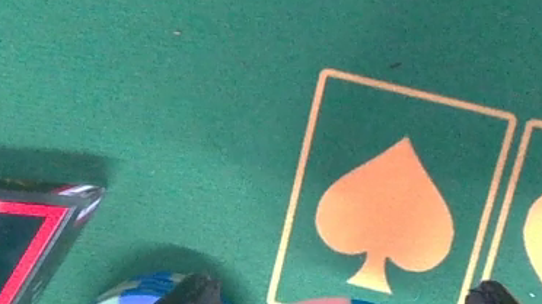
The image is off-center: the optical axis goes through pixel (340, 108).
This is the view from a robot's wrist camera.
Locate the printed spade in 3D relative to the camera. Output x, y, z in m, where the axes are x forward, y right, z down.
0.125, 0.010, 0.024

